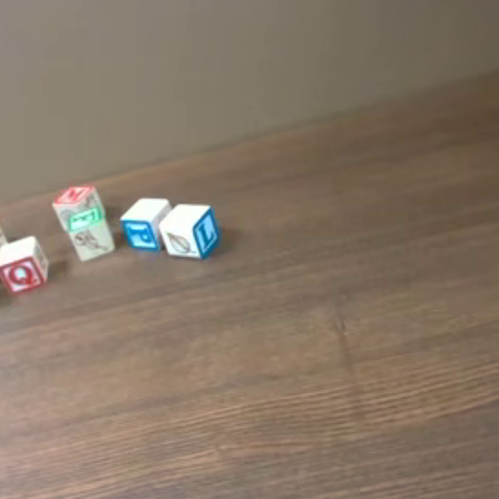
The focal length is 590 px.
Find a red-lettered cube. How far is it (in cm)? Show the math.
Location: (22, 266)
Opposite edges: (14, 243), (29, 288)
Span in pixels = √((29 − 14)² + (288 − 243)²) = 47 px
Actual span ≈ 3.8 cm
Depth = focal length × actual span ÷ span in pixels = 590 × 3.8 ÷ 47 = 47.7 cm
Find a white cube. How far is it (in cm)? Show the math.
Location: (190, 226)
Opposite edges: (161, 231), (217, 231)
Span in pixels = 217 − 161 = 56 px
Actual span ≈ 4.3 cm
Depth = focal length × actual span ÷ span in pixels = 590 × 4.3 ÷ 56 = 45.3 cm
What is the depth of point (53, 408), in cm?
34.7
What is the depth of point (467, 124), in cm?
53.5
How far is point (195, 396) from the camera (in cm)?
32.9
